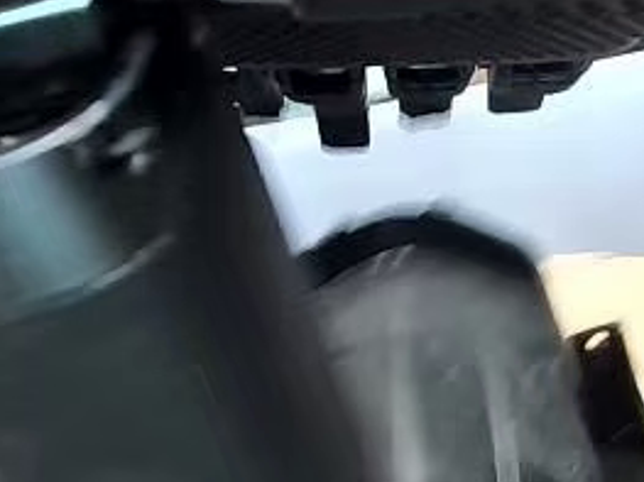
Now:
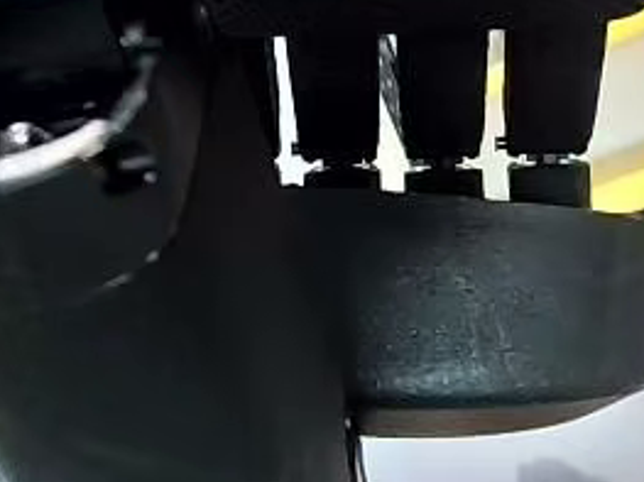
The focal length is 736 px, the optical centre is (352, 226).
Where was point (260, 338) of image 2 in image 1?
on the gripper
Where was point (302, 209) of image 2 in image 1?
moved
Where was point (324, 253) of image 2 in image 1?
moved
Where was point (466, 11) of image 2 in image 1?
on the gripper
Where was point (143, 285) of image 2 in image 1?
on the gripper
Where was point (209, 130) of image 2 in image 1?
on the gripper
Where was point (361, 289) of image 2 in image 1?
moved
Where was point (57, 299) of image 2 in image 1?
on the gripper
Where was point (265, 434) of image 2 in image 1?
on the gripper
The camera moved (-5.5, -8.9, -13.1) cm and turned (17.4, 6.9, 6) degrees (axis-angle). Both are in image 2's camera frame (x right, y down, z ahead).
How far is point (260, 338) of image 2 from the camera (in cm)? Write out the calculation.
Match in image 1: it moves with the camera, so can't triangulate
Depth by eye ≈ 7.2 cm
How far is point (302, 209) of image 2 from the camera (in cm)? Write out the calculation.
Match in image 1: it moved, so can't triangulate
Depth by eye ≈ 8.3 cm
